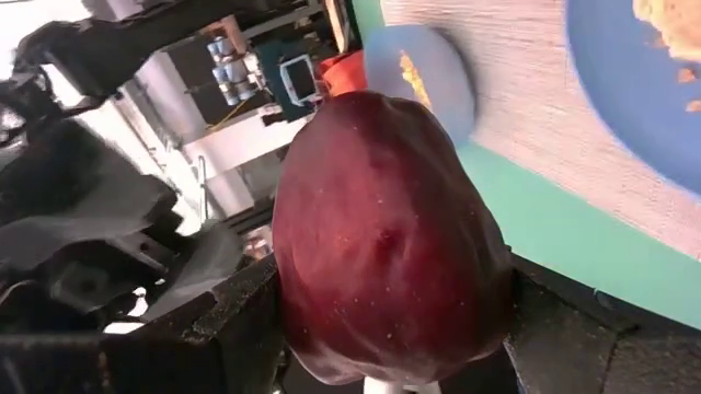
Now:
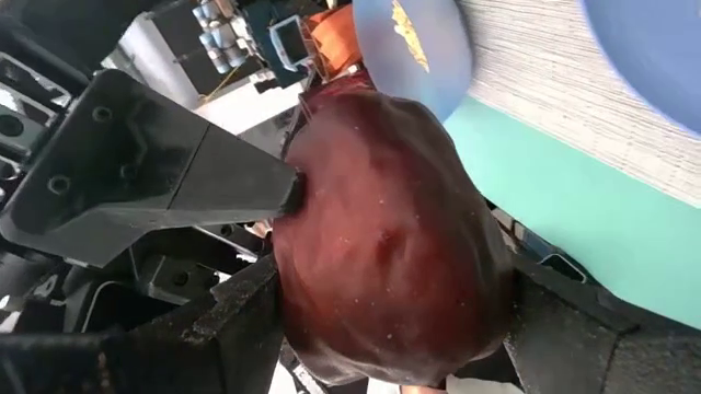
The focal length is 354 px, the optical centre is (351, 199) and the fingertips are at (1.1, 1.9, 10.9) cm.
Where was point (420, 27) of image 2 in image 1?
[424, 75]
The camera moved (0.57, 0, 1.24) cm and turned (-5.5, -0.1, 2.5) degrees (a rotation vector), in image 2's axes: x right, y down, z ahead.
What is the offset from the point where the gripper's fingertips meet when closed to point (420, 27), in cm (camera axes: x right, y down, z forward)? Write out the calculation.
Same point in image 1: (424, 75)
Lens distortion: small
With the camera's turn undone = (424, 75) rotated by (5.5, 0.1, -2.5) degrees = (421, 32)
Shift in y = 32 - 27 = 5 px, too small to triangulate
Estimated depth ≈ 30.3 cm
Right of the camera = (x - centre x) × depth / focal length = (420 - 351) × 30.3 / 354 = 5.9 cm
Down from the camera = (y - centre y) × depth / focal length = (27 - 199) × 30.3 / 354 = -14.7 cm
Offset = (right, down, depth) - fingertips = (5.9, -14.7, 30.3) - (1.1, 1.9, 10.9) = (4.8, -16.6, 19.4) cm
Between the fingers? no
